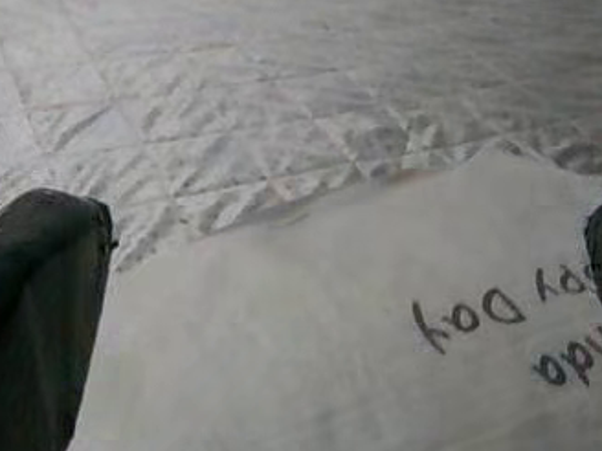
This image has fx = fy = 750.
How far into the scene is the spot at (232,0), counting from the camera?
Roughly 39.7 inches from the viewpoint.

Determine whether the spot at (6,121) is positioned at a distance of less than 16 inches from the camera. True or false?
False

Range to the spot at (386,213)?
Its depth is about 17.4 inches.

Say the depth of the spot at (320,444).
About 12.0 inches from the camera.

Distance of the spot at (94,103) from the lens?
About 30.9 inches.

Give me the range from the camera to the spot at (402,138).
30.6 inches.

